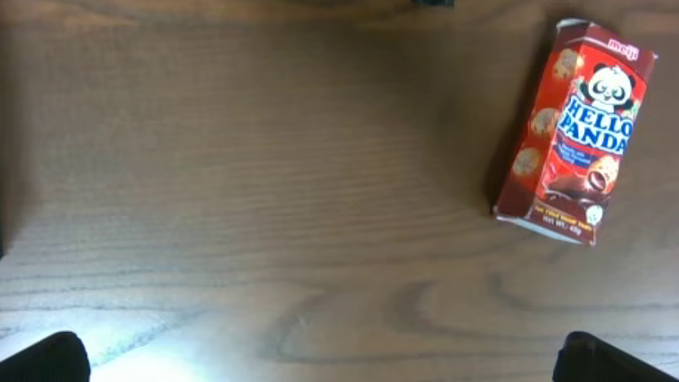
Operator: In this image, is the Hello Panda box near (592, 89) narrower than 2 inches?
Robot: no
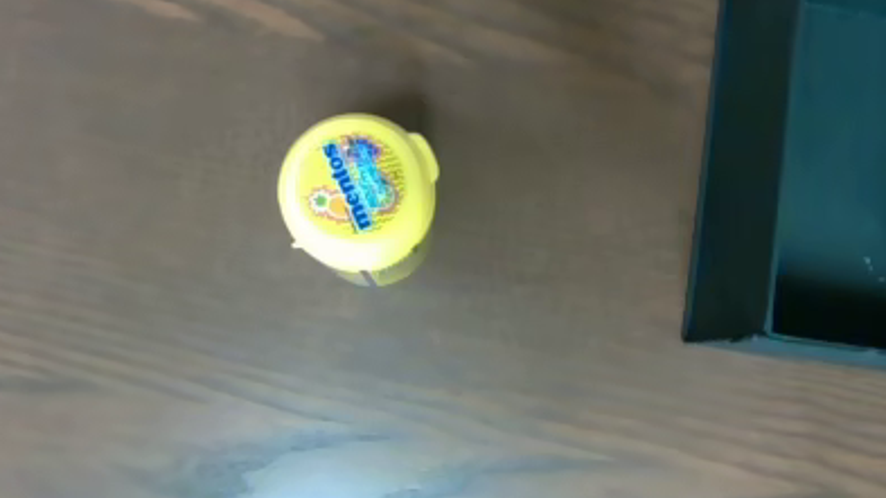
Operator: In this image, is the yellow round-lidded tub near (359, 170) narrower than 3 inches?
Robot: yes
